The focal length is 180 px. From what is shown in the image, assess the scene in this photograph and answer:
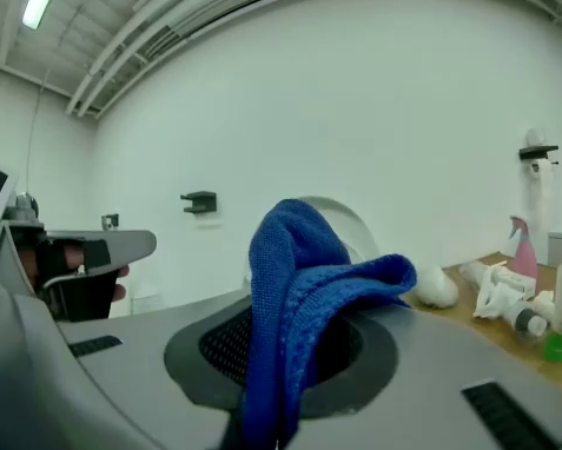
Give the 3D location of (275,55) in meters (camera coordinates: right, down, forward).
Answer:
(-0.041, -1.031, 0.798)

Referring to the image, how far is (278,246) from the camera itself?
9.3 centimetres

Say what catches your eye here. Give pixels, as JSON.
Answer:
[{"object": "blue cloth", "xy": [298, 299]}]

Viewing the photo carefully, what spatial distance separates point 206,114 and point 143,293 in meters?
1.114

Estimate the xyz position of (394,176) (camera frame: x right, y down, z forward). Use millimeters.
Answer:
(478, -193, 652)

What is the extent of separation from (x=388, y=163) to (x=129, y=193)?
73.29 inches

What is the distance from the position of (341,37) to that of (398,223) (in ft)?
3.615

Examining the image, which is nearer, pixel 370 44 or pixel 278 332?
pixel 278 332

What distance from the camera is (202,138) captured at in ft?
3.150

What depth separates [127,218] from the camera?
1.245 meters

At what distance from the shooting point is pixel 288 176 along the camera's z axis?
2.600 feet

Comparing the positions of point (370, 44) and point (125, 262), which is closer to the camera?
point (125, 262)

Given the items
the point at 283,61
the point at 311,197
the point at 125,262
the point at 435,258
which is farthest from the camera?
the point at 283,61

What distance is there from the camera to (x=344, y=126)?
703mm

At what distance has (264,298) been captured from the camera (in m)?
0.085

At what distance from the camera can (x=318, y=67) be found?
0.722 metres

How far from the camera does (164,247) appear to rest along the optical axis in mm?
1071

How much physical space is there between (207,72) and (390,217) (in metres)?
1.511
